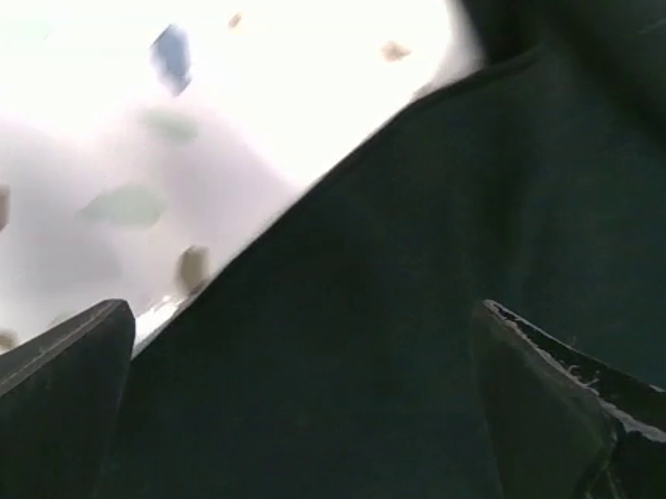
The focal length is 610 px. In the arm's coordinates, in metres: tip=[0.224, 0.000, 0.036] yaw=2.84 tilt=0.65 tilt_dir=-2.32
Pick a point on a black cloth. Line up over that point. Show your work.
Black cloth: pixel (613, 184)
Where the gripper would land: (270, 273)
Error right in the picture: about 0.119 m
Error up in the picture: about 0.018 m
Picture right, in the arm's axes = (cos(yaw), sin(yaw)) = (cos(2.84), sin(2.84)) = (-0.955, 0.297)
Picture up, in the arm's axes = (-sin(yaw), cos(yaw)) = (-0.297, -0.955)
Move = error right * picture right + error up * picture up = 0.119 * (-0.955, 0.297) + 0.018 * (-0.297, -0.955) = (-0.119, 0.018) m
Target = tip + move = (0.224, 0.000) + (-0.119, 0.018) = (0.105, 0.018) m
Distance to move = sqrt((-0.119)^2 + 0.018^2) = 0.120 m
Lined up before the move (within 0.02 m)? 0.120 >= 0.02, so no
